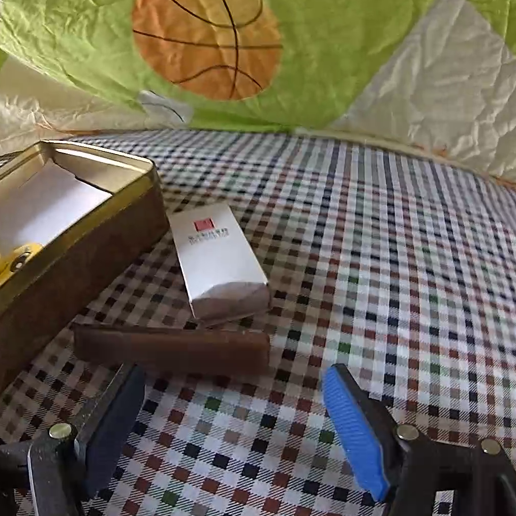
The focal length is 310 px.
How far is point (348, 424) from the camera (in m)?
0.086
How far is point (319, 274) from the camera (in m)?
0.186
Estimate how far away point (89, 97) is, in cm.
32.3
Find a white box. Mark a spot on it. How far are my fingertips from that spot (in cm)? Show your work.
Where the fingertips would meet: pixel (235, 372), depth ≈ 12.9 cm
White box: pixel (227, 283), depth ≈ 15.2 cm
Forward = object depth - fingertip depth = 15.2 - 12.9 = 2.3 cm
Right of the fingertips ≈ -0.3 cm
Down from the fingertips ≈ -3.8 cm
Straight-line distance = √(forward² + right² + down²) = √(2.3² + (-0.3)² + (-3.8)²) = 4.5 cm
